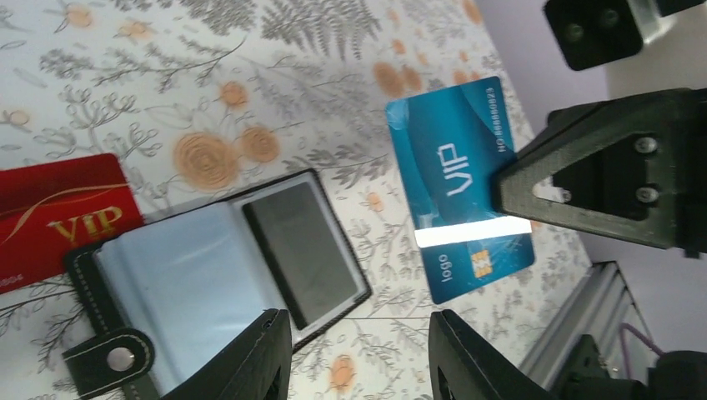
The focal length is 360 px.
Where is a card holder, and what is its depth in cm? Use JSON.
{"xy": [178, 282], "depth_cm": 18.2}
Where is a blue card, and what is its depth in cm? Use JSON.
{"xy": [450, 127], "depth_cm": 14.5}
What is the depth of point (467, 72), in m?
0.48
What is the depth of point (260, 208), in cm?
22.8
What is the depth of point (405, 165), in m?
0.14
